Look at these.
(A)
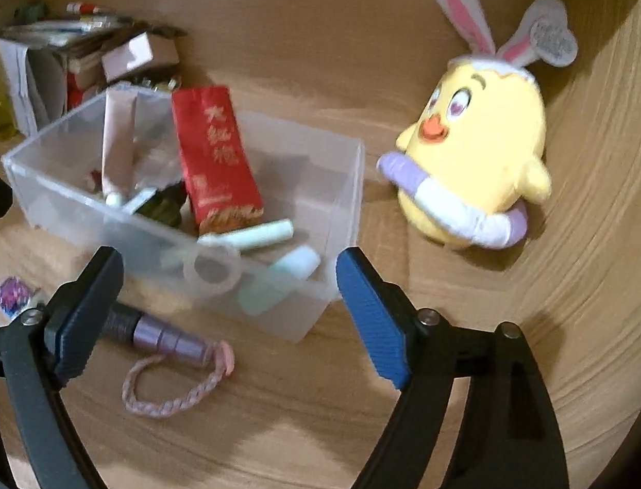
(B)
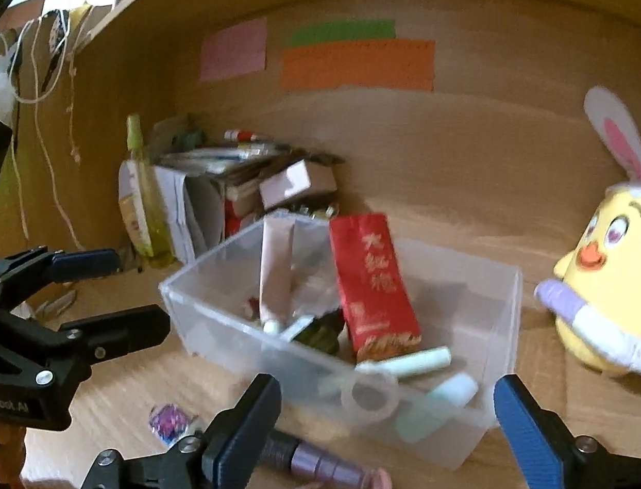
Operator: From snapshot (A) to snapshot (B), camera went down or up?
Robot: up
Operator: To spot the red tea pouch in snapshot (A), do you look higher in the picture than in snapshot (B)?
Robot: yes
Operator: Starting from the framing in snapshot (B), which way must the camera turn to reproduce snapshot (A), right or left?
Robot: right
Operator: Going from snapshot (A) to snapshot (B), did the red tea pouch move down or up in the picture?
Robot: down
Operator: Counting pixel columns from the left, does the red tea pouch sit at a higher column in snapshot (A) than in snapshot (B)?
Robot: no
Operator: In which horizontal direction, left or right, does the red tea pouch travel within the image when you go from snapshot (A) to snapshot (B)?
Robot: right
